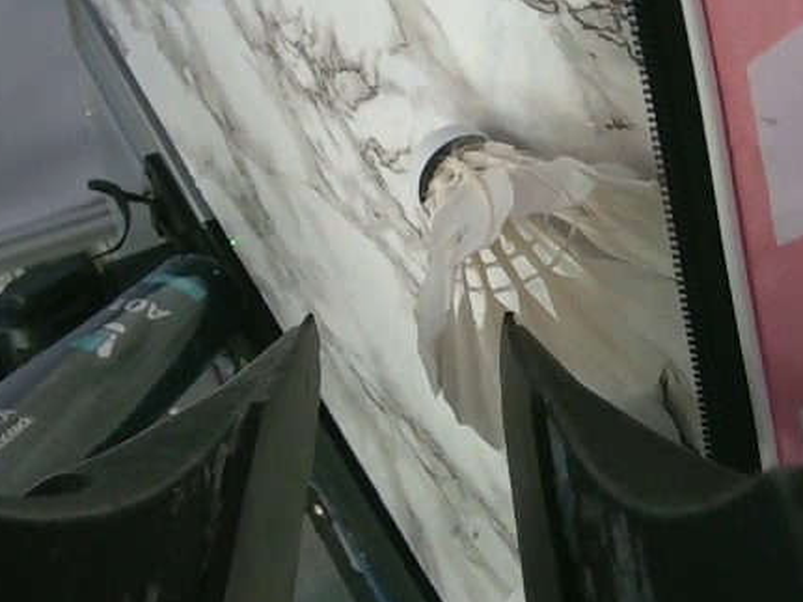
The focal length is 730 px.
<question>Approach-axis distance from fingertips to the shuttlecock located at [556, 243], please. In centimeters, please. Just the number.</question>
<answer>3.6</answer>
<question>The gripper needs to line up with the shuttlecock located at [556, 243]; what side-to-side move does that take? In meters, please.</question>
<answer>0.036 right</answer>
